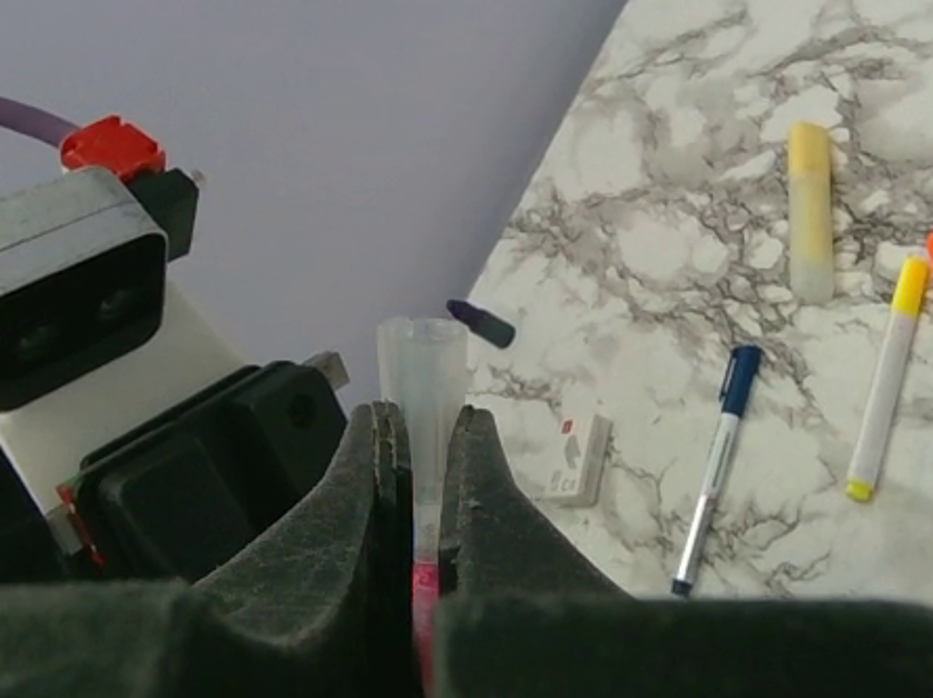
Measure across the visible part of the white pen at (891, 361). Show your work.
Actual size ≈ 12.2 cm
Edge pixels: (857, 498), (917, 259)
Size in pixels = √((917 − 857)² + (498 − 259)²) = 246 px
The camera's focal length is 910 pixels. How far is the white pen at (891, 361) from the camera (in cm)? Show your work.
Depth = focal length × actual size / size in pixels = 910 × 12.2 / 246 = 45.1 cm
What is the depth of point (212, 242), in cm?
72.9
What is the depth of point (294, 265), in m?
0.76
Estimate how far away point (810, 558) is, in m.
0.42
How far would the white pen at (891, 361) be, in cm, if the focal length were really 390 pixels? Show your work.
Depth = focal length × actual size / size in pixels = 390 × 12.2 / 246 = 19.3 cm
